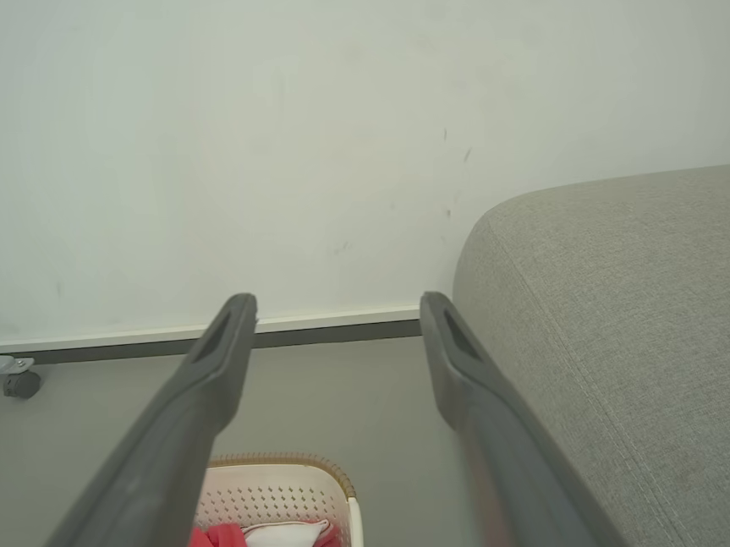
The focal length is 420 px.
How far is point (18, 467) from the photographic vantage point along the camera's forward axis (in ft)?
2.15

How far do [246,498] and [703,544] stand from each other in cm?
45.2

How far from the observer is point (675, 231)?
36.3 centimetres

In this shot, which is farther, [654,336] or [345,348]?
[345,348]

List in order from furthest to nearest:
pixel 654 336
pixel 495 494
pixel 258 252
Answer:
pixel 258 252 → pixel 654 336 → pixel 495 494

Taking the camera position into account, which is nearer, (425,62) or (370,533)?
(370,533)

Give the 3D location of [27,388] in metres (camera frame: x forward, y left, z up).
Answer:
(0.781, 0.689, -0.234)

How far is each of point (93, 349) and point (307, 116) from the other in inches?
26.73

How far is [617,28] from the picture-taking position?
55.3 centimetres

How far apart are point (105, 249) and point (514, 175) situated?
0.73 m

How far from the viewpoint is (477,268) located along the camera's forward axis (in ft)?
1.59

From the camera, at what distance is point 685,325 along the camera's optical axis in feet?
0.91

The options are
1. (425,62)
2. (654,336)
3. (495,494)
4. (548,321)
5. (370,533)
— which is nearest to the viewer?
(495,494)

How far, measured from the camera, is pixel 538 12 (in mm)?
548

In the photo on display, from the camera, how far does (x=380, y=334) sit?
2.649 feet

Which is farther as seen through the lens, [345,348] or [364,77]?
[345,348]

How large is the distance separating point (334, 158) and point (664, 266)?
1.533 ft

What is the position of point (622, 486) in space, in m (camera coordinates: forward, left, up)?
(0.230, -0.151, -0.124)

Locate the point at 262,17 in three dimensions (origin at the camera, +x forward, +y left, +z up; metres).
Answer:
(0.561, 0.139, 0.348)

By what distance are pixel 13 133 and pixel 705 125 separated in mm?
1078

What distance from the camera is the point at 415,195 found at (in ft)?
2.22

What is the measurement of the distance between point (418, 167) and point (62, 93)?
1.840ft

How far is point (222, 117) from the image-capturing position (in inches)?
24.65
